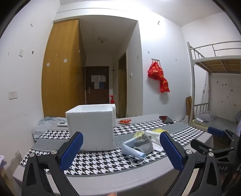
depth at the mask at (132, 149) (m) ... 0.27
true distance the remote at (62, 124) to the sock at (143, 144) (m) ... 0.55
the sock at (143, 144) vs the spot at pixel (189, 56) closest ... sock at (143, 144)
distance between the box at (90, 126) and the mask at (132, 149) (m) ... 0.16
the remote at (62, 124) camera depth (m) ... 0.55
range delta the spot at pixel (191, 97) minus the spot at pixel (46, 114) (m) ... 0.70
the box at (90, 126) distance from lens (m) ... 0.30
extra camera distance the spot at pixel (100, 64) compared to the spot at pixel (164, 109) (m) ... 1.98
